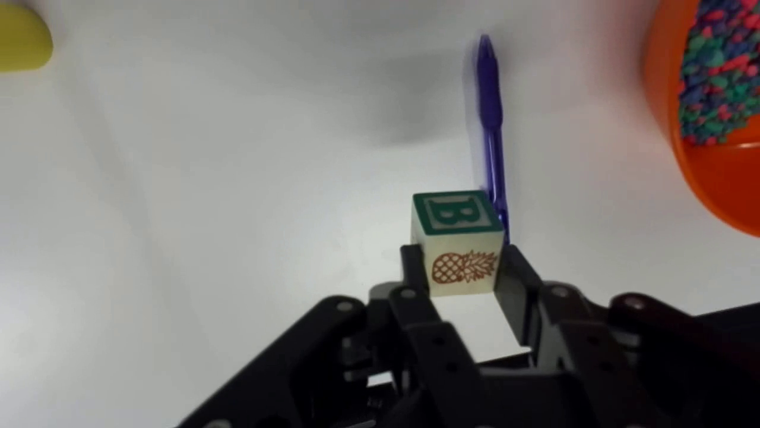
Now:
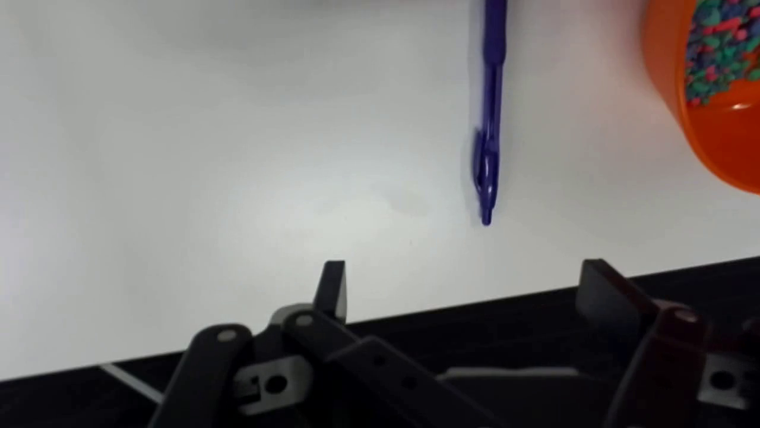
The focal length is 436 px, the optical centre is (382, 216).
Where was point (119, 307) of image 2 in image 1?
[158, 379]
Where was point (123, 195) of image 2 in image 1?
[154, 279]
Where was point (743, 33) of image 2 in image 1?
[754, 69]
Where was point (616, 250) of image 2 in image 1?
hidden
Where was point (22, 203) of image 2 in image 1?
[67, 292]
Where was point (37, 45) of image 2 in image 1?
[72, 157]
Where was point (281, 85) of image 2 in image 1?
[289, 167]
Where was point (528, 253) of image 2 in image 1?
hidden
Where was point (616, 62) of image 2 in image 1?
[620, 110]
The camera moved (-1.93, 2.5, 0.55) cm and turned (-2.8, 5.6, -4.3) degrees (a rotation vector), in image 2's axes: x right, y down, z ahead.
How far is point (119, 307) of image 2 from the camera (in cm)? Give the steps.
Same point in image 1: (158, 379)
Lens distortion: small
Without the rotation = (158, 379) rotated by (2.8, -5.6, 4.3) degrees = (94, 344)
Parallax in y = 344 - 307 = 37 px
Pixels from centre = 344 - 216 = 128 px
Depth = (focal length · move down - pixels from centre · move ahead) / parallax = (436 · 2.5 - 128 · 0.55) / 37 = (1090 - 70.4) / 37 = 1019.6 / 37 = 27.6 cm
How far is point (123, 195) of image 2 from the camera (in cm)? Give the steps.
Same point in image 1: (154, 279)
Lens distortion: small
Without the rotation = (154, 279) rotated by (2.8, -5.6, 4.3) degrees = (94, 241)
Parallax in y = 241 - 195 = 46 px
Pixels from centre = 241 - 216 = 25 px
Depth = (focal length · move down - pixels from centre · move ahead) / parallax = (436 · 2.5 - 25 · 0.55) / 46 = (1090 - 13.75) / 46 = 1076.25 / 46 = 23.4 cm
